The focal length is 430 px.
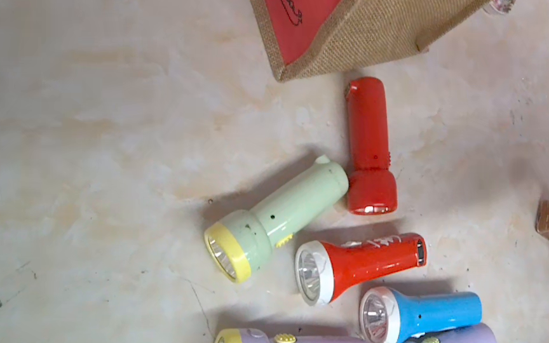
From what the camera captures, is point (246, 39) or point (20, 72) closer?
point (20, 72)

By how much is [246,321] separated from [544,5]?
1.896 ft

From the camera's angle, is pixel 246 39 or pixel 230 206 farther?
pixel 246 39

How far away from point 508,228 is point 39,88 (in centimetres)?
46.2

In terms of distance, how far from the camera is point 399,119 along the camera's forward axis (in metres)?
0.43

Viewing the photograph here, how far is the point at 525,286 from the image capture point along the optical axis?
447 millimetres

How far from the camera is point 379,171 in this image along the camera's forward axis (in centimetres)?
37.0

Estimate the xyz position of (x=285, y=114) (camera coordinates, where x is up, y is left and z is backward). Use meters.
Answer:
(0.050, -0.014, -0.396)

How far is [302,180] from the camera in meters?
0.35

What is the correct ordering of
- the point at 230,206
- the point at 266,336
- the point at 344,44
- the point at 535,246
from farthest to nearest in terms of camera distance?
the point at 535,246 → the point at 344,44 → the point at 230,206 → the point at 266,336

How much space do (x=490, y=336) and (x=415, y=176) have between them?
164 millimetres

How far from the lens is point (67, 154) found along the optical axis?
1.115ft

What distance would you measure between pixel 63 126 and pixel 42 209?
0.06 metres

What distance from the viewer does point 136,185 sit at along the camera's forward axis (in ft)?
1.15

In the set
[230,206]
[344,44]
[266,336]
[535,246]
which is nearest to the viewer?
[266,336]

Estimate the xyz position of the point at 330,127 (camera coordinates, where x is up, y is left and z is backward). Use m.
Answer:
(0.040, -0.057, -0.408)

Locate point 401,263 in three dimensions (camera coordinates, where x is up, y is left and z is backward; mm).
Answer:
(-76, -114, -362)

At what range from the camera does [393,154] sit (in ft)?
1.39

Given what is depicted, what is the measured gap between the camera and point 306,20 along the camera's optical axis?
346 millimetres

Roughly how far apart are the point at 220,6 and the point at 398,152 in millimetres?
213

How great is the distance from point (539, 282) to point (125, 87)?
1.546ft

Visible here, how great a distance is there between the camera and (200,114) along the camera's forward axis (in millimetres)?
373
